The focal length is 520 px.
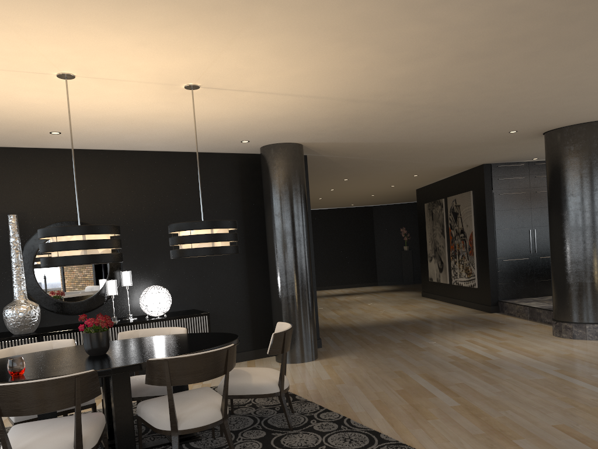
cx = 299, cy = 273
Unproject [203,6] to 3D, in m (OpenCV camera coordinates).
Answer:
(-0.51, -1.42, 2.74)

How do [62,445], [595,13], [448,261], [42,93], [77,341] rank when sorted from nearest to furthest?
[62,445] → [595,13] → [42,93] → [77,341] → [448,261]

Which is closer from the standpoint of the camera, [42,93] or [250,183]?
[42,93]

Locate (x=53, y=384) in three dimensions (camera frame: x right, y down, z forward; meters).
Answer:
(-1.35, 0.61, 2.84)

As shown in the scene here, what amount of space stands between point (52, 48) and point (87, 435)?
2.34 metres

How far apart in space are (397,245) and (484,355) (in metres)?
11.5

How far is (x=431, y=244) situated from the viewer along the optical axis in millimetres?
12210

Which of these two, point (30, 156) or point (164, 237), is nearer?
point (30, 156)

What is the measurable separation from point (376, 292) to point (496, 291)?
6056 millimetres

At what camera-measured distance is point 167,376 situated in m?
3.21

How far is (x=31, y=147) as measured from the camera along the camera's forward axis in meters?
5.61

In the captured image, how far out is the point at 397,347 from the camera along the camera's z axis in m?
6.99

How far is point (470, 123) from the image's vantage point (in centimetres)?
601

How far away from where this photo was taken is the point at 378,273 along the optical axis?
17.6 m

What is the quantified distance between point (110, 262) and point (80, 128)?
216 centimetres

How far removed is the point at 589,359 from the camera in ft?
18.4

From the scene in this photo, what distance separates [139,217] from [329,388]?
303 cm

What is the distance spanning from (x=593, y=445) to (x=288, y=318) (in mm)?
3728

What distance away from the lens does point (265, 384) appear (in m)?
3.98

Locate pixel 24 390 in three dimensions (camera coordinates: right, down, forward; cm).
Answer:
(-149, 63, 279)

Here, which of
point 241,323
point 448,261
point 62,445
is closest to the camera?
point 62,445

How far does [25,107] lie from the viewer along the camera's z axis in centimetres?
424

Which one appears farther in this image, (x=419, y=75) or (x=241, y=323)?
(x=241, y=323)
